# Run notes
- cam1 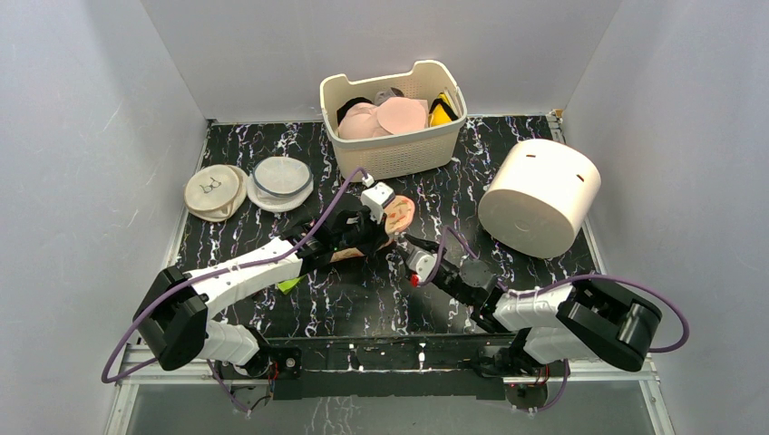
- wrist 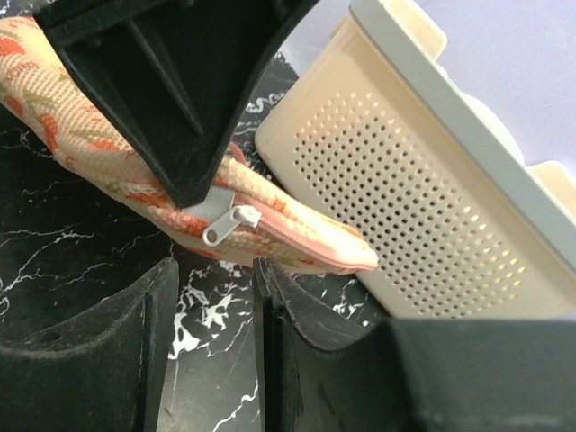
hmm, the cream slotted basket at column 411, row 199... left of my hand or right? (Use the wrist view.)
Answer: right
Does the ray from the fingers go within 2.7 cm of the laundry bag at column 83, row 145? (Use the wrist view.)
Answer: no
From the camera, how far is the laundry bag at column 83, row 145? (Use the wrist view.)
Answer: 18.2 cm
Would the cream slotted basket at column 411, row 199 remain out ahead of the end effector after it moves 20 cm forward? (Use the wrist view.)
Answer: no
